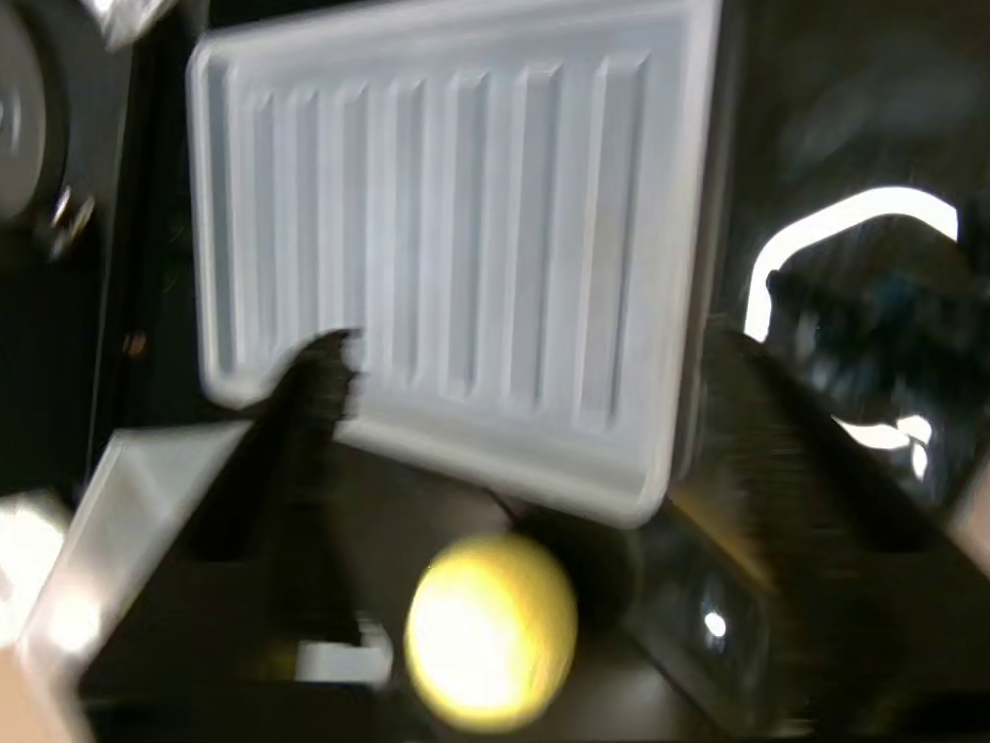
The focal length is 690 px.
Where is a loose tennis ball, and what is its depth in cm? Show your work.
Pixel: (491, 628)
Endpoints: (404, 633), (576, 633)
Size in pixels = 576 − 404 = 172 px
Physical size ≈ 6.7 cm
Distance = focal length × physical size ÷ size in pixels = 690 × 6.7 ÷ 172 = 26.9 cm
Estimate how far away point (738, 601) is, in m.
0.25
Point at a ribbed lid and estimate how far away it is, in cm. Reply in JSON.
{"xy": [443, 243], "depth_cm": 30.0}
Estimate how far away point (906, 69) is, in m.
0.19
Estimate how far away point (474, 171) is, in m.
0.28
